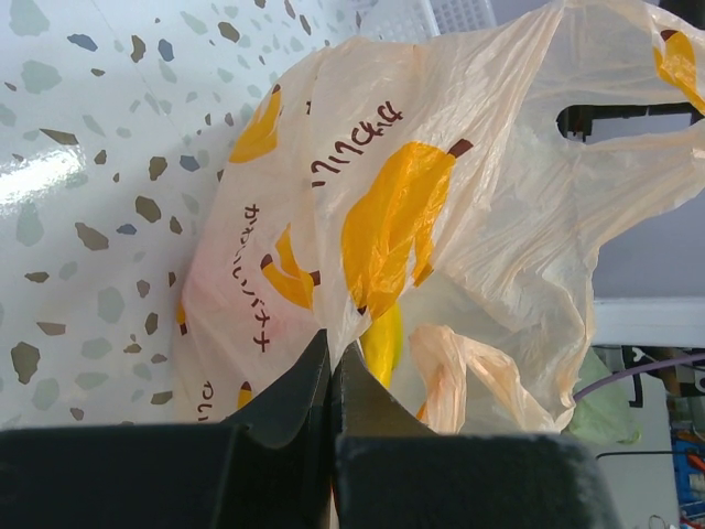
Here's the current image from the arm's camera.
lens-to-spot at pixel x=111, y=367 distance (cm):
24.8
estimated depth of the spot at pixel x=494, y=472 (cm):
3.2
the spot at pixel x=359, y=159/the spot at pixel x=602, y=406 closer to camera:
spot at pixel x=359, y=159
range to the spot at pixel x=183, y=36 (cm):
31.6
